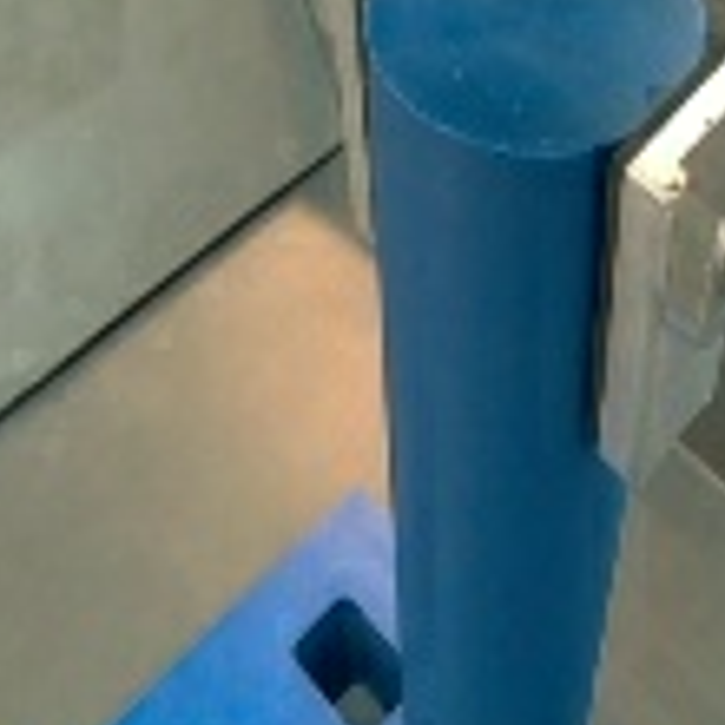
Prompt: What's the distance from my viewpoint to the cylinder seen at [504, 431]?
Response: About 13.4 cm.

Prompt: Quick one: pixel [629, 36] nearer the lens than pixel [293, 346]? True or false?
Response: True.

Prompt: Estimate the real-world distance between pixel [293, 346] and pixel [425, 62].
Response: About 42.8 cm.

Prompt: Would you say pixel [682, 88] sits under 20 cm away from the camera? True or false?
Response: True.

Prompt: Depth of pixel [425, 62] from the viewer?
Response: About 11.8 cm.

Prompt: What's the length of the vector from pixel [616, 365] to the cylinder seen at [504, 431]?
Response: About 1.7 cm.

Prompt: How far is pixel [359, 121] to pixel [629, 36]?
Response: About 3.8 cm.

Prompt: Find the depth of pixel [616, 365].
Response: About 12.4 cm.

